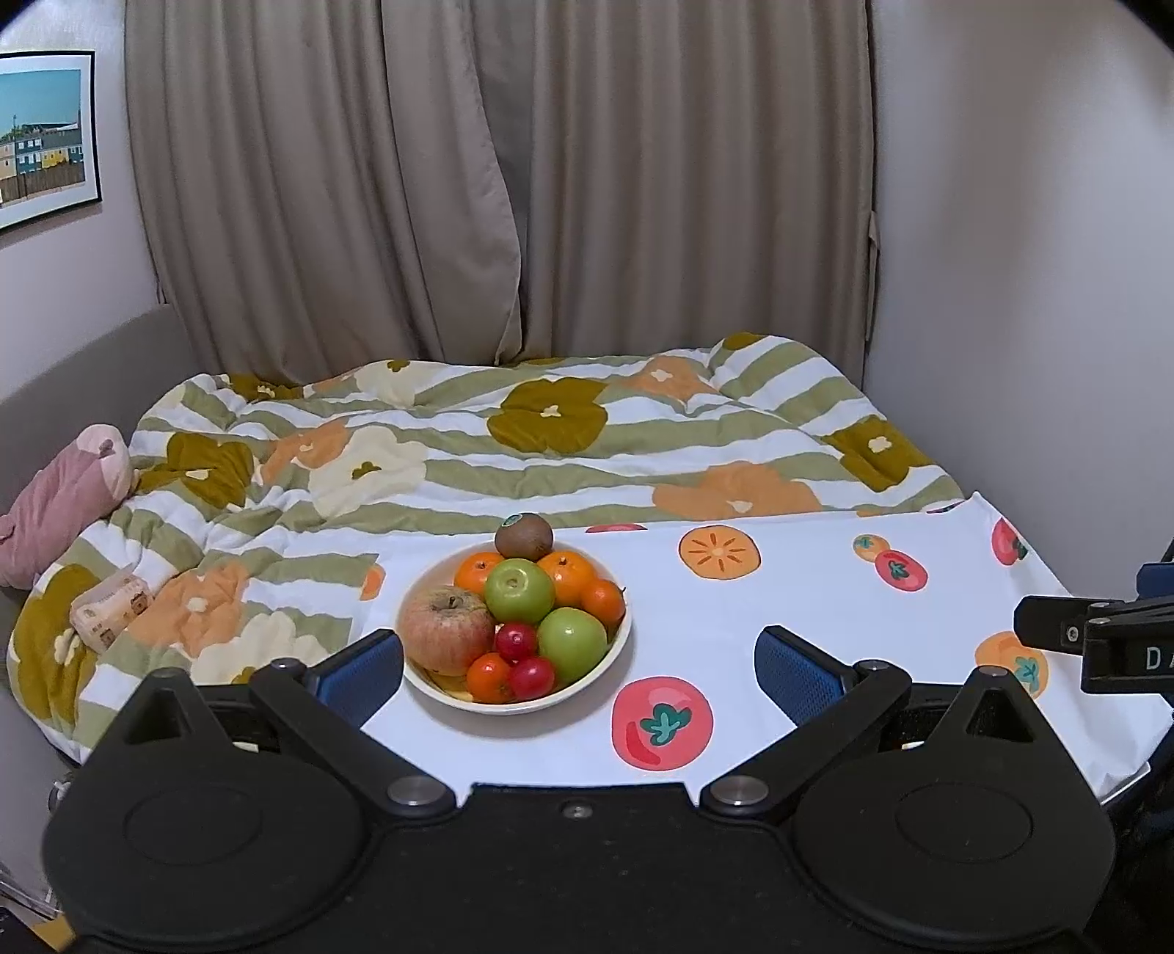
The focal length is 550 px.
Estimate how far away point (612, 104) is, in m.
1.109
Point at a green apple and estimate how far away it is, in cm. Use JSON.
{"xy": [519, 591], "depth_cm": 40.2}
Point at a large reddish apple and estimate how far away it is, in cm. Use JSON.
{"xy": [448, 630], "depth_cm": 38.4}
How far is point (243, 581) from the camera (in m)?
0.816
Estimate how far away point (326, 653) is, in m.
0.696
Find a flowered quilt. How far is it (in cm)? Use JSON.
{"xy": [514, 456], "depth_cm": 107.6}
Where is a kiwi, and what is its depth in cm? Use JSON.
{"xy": [523, 536], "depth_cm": 46.6}
